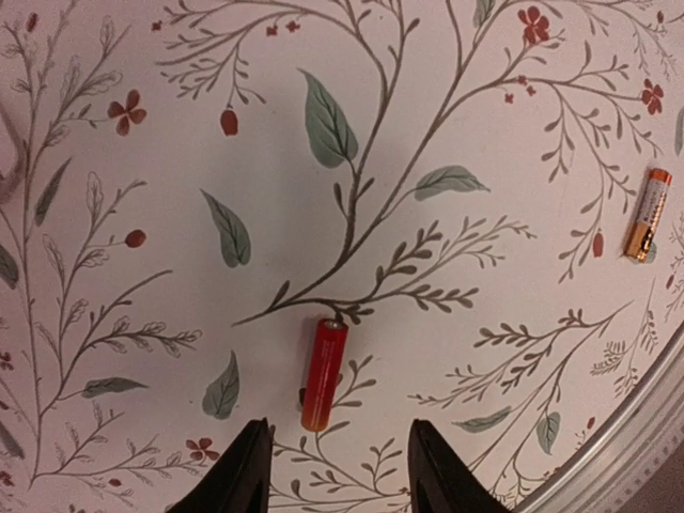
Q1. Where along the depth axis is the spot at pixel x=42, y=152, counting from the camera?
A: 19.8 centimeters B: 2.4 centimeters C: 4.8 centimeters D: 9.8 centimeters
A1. D

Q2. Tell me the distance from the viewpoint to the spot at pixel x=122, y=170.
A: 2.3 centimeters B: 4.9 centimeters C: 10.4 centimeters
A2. C

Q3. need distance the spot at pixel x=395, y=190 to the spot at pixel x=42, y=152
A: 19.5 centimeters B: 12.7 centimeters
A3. B

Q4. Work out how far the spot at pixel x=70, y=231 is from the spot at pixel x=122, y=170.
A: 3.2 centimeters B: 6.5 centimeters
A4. A

